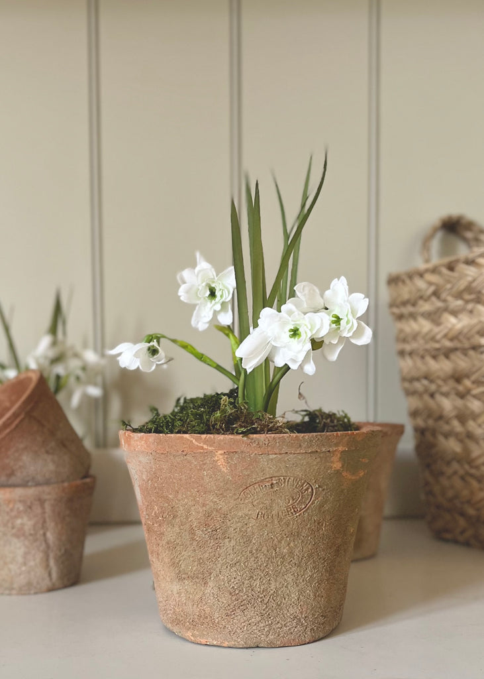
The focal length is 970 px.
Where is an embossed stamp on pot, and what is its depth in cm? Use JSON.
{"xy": [277, 497], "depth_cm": 46.2}
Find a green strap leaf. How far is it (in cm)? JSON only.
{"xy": [295, 239], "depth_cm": 48.3}
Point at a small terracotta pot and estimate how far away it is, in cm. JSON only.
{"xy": [250, 531], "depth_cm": 46.4}
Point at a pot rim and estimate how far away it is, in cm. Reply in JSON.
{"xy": [245, 441], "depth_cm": 45.5}
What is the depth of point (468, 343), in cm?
62.0
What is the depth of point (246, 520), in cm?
46.3
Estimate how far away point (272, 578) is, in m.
0.47
